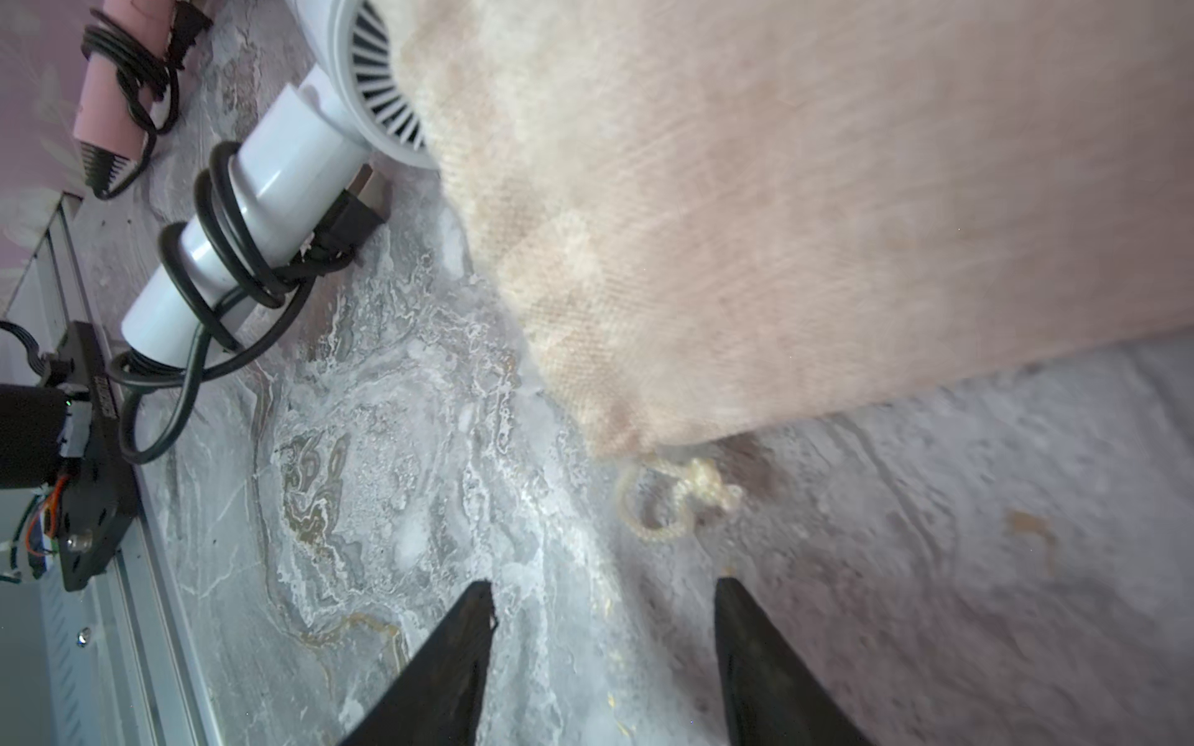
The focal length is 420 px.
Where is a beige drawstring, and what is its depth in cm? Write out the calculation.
Location: (698, 477)
Endpoints: (620, 519), (717, 469)
Size in pixels = √((717 - 620)² + (519 - 469)²) = 109 px
Actual size ≈ 3.2 cm
Depth = focal length · actual size / size in pixels = 420 · 3.2 / 109 = 12.3 cm
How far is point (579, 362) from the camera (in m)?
0.08
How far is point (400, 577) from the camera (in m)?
0.16
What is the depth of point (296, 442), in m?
0.20
